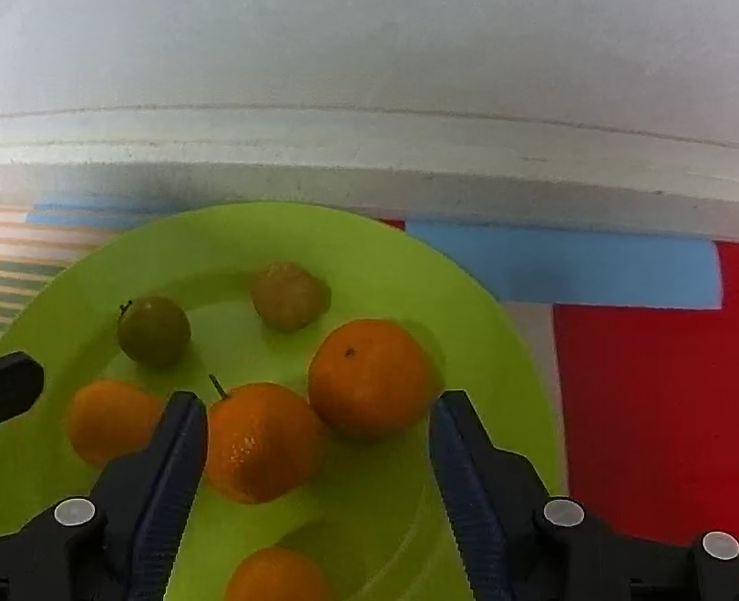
Based on this photo, what's the distance between the spot at column 559, row 299 and the brownish fruit at pixel column 287, row 295 in millimeters? Tell me briefly.
Estimated: 116mm.
depth check: the mat at pixel column 719, row 403 vs the orange at pixel column 109, row 420, which is farther
Tell me briefly.
Looks like the mat.
Find the depth of the spot at column 46, row 303. Use millimeters. Tell me briefly.
Roughly 208mm.
Kindly provide the distance between the spot at column 212, row 140 and the lime green plate at pixel column 492, row 374. Use millimeters. Tell me briefly.
Roughly 154mm in a straight line.
Of the spot at column 212, row 140 and the dark green fruit at pixel column 154, row 329, is the latter farther from the camera?
no
depth of the lime green plate at pixel column 492, row 374
Use millimeters. Tell me briefly.
That's 197mm.
Report the depth value at the spot at column 421, row 563. Use millimeters. Tell me briefly.
Approximately 163mm.
